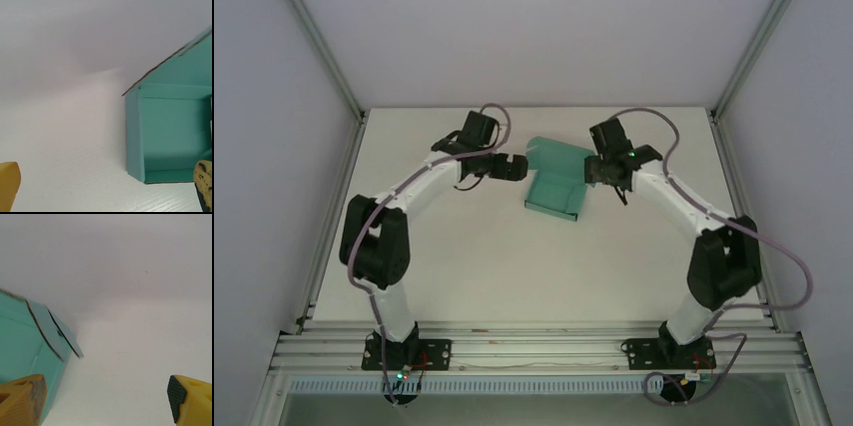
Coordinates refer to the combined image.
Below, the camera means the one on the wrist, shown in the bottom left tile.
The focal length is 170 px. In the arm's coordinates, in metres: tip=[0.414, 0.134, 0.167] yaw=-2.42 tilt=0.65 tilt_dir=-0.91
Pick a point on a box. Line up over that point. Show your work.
Box: at (3, 346)
Going straight down, the gripper lands at: (103, 366)
Error right in the image ≈ -0.136 m
Error up in the image ≈ 0.028 m
Image right, in the arm's axes = (cos(yaw), sin(yaw)) = (cos(-2.42), sin(-2.42)) = (-0.751, -0.661)
Image up, in the arm's axes = (-sin(yaw), cos(yaw)) = (0.661, -0.751)
Move = error right · image right + error up · image up = -0.136 · (-0.751, -0.661) + 0.028 · (0.661, -0.751) = (0.121, 0.069) m
New position = tip + move = (0.414, 0.134) + (0.121, 0.069) = (0.535, 0.203) m
Distance to move = √(0.121² + 0.069²) = 0.139 m
Lined up before the move (within 0.02 m)? 0.139 ≥ 0.02, so no
